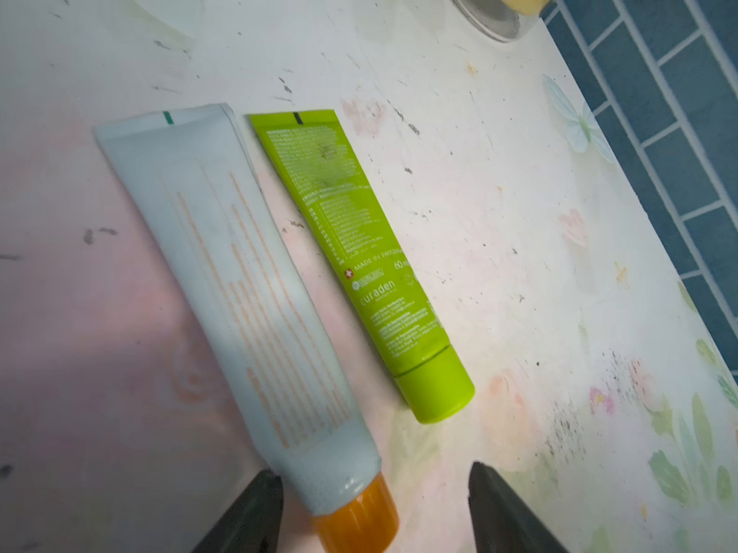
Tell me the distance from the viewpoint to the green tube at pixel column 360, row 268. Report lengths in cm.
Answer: Its depth is about 13.7 cm.
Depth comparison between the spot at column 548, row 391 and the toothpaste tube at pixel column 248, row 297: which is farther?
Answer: The spot at column 548, row 391 is more distant.
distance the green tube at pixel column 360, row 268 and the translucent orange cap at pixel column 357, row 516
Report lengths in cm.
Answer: Just about 8.5 cm.
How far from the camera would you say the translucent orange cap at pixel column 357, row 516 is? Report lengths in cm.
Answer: Its depth is about 9.5 cm.
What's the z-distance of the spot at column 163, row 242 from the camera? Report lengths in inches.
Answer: The spot at column 163, row 242 sits about 4.5 in away.
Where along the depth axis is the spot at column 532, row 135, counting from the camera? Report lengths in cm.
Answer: About 27.7 cm from the camera.
